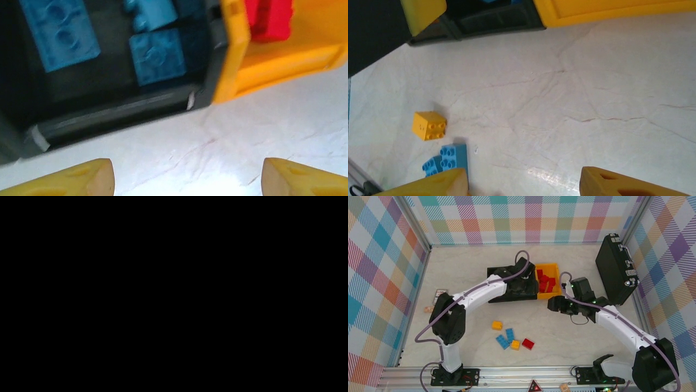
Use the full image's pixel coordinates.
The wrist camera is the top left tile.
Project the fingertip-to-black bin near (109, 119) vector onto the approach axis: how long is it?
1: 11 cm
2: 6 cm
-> 2
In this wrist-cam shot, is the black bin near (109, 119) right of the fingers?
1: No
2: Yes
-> 1
